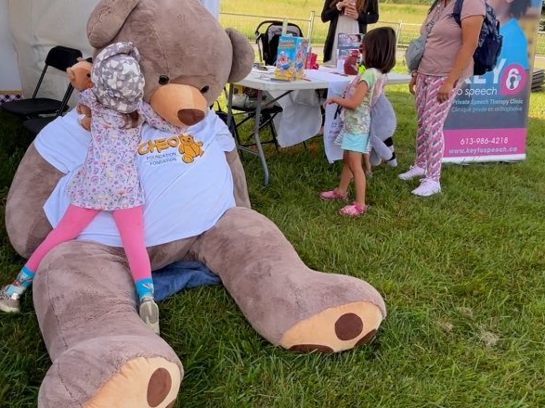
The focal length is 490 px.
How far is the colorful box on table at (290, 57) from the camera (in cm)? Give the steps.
Edges: (294, 36), (288, 80)
True size ≈ 35.1 cm
Apparent size = √((294 − 288)² + (80 − 36)²) = 44 px
Depth = focal length × true size / apparent size = 490 × 35.1 / 44 = 390.9 cm
